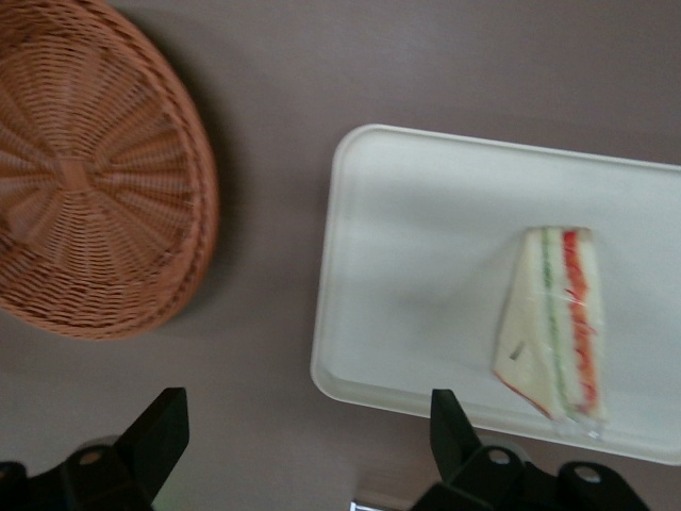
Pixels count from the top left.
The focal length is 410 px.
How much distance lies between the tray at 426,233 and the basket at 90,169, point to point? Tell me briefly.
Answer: Around 300 millimeters, point to point.
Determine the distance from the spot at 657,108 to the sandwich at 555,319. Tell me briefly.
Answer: 171 millimeters
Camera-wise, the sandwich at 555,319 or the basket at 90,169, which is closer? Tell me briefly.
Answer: The sandwich is the nearer one.
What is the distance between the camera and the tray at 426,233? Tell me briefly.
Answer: Close to 354 millimeters.
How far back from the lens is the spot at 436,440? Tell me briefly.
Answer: It's roughly 135 millimeters from the lens.
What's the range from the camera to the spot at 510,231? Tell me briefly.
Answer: Its depth is about 344 millimeters.
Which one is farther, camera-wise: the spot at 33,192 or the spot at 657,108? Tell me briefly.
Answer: It's the spot at 33,192.
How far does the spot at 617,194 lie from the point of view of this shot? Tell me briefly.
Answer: Estimated at 321 millimeters.
